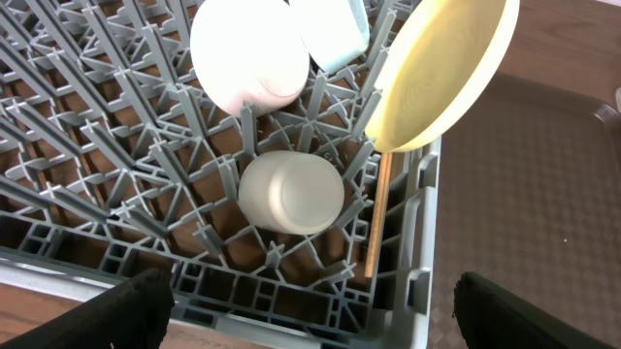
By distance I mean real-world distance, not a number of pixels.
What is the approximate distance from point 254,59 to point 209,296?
20.8 centimetres

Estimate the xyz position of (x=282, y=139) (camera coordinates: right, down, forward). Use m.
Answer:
(-0.032, -0.038, 0.335)

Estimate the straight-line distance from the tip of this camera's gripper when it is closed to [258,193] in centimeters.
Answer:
14.6

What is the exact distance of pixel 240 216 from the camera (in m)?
0.31

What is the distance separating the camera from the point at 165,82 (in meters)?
0.34

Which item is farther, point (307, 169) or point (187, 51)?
point (187, 51)

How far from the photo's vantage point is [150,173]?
1.017ft

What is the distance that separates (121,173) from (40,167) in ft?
0.25

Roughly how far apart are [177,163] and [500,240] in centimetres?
34.1

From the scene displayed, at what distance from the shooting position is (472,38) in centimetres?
25.6

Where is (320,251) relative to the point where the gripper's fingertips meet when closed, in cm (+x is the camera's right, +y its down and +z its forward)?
(0.9, 4.1, 21.1)

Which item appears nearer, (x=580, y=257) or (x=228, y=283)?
(x=228, y=283)

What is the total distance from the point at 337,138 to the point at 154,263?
0.706 feet

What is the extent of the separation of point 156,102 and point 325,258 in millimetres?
247

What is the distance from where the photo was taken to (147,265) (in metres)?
0.28

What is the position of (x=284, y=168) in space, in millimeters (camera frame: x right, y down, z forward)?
(-19, -5, 218)

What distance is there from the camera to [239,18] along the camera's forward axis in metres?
0.25

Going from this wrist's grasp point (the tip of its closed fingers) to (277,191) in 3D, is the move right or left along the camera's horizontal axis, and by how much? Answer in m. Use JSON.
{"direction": "left", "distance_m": 0.023}

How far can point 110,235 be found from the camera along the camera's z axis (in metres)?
0.28

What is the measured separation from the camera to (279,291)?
28.5 cm

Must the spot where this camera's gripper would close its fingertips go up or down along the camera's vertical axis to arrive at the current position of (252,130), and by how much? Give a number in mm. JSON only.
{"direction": "up", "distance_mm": 74}

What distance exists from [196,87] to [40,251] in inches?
8.17

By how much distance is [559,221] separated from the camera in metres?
0.36

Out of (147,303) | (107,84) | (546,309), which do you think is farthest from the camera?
(107,84)

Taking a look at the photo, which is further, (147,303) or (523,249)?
(523,249)

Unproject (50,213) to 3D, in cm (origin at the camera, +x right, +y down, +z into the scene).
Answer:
(-23.3, 3.5, 27.7)

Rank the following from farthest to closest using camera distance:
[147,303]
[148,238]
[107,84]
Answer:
[107,84] > [148,238] > [147,303]
